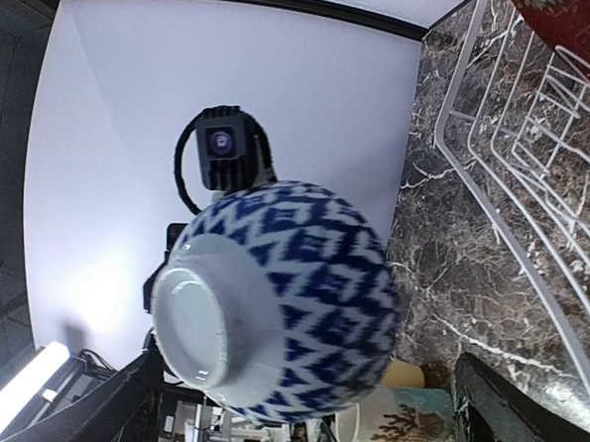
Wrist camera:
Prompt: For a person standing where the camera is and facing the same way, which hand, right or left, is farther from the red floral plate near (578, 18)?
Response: left

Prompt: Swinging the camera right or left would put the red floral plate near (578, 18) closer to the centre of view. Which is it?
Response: right

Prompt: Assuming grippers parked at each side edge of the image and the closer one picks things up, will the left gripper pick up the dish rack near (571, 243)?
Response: no

